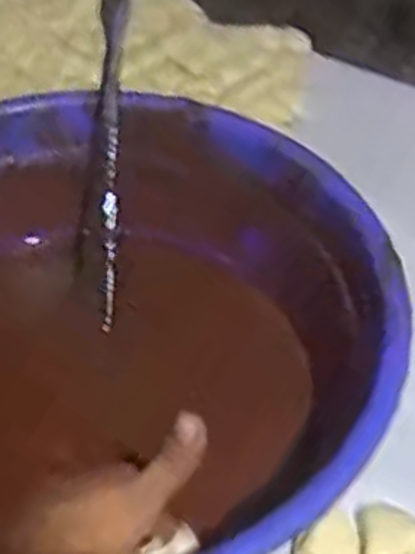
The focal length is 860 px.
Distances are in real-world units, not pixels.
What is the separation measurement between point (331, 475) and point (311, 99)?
1.761ft

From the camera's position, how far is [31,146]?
2.302ft

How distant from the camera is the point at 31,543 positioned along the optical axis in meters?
0.39

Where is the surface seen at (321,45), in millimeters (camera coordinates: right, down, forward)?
(155, -317, 1309)

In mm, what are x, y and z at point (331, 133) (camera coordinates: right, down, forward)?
(118, -135, 893)

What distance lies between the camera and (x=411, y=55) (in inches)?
49.64

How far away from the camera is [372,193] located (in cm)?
82.7

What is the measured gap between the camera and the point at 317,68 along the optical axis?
94.6cm

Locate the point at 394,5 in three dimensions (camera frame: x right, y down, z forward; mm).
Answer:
(238, -347, 1240)

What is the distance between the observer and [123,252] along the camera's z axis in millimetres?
705

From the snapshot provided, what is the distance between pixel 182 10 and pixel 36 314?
46.9 centimetres

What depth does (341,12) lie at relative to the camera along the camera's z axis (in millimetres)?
1264

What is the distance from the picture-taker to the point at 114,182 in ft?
2.30

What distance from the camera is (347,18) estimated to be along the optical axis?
4.158ft
